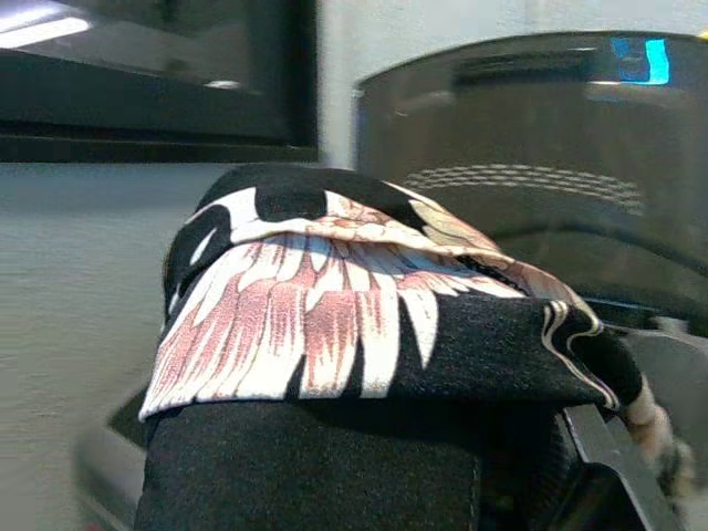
closer one? point (x=440, y=512) / point (x=630, y=315)
A. point (x=630, y=315)
B. point (x=440, y=512)
Answer: B
How far is point (x=440, y=512) away from point (x=374, y=460), in centimetres?
Answer: 1.2 cm.
What is the distance between the camera and point (x=62, y=341)?
A. 79.2 cm
B. 25.7 cm
C. 14.6 cm
D. 45.1 cm
Answer: D
So is point (x=544, y=174) further from the camera than 20 cm, would you say?
A. Yes
B. No
Answer: A
Need depth of point (x=634, y=320) from the camera.
A. 43.8 cm
B. 77.2 cm
C. 24.9 cm
D. 136.0 cm
Answer: A
Estimate the camera's range to point (x=374, y=460).
A. 6.6 cm
B. 3.1 cm
Answer: A
How far away does point (x=342, y=48) sit from the point where this was shot?
A. 73.9 cm
B. 124.1 cm
Answer: A
Quick check: how far is point (x=342, y=48) from point (x=634, y=320)?
A. 40.1 cm
B. 126.7 cm
C. 86.4 cm
D. 58.9 cm
Answer: D
